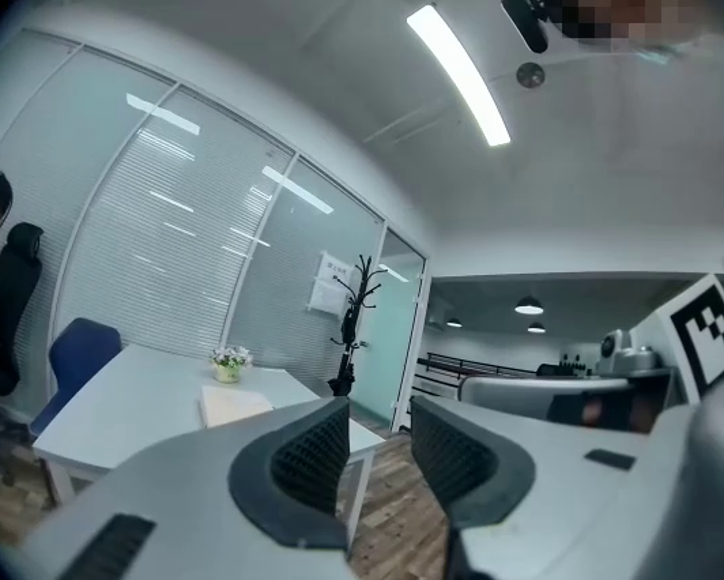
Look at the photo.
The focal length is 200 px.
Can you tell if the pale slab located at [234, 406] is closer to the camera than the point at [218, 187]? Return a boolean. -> true
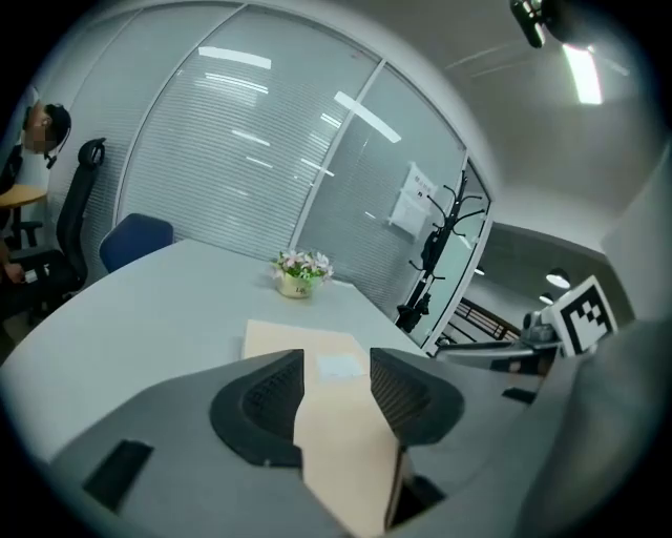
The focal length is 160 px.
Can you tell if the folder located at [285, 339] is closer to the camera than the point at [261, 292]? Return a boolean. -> true
